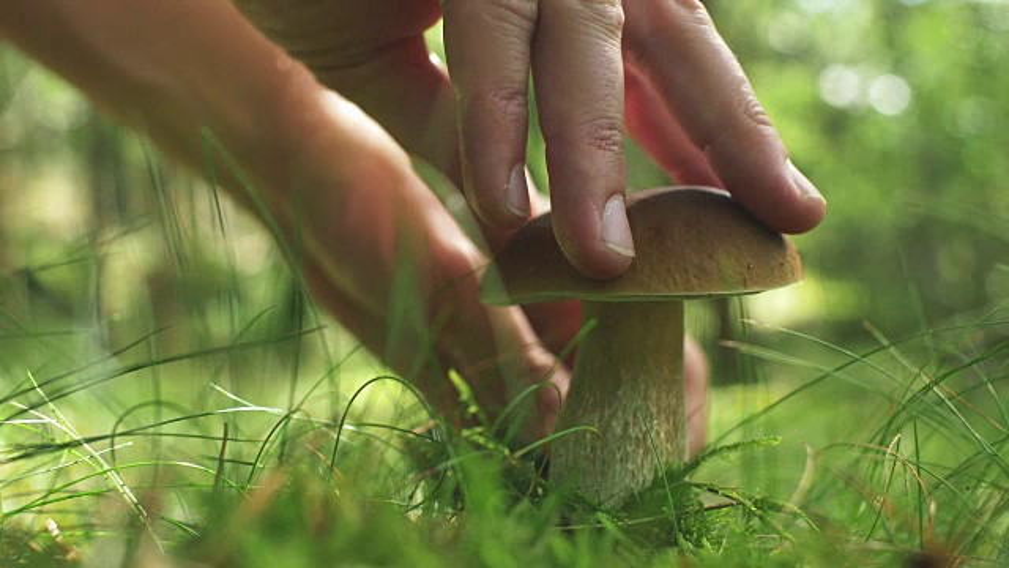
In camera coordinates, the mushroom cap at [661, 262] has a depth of 0.304 metres.
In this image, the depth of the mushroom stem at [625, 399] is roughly 0.337 metres.
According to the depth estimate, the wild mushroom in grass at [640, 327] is 0.336 metres from the camera.
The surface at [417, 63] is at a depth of 0.349 metres.
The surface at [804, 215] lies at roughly 0.316 metres from the camera.
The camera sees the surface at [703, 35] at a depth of 0.323 metres.
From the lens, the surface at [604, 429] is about 0.334 metres away.
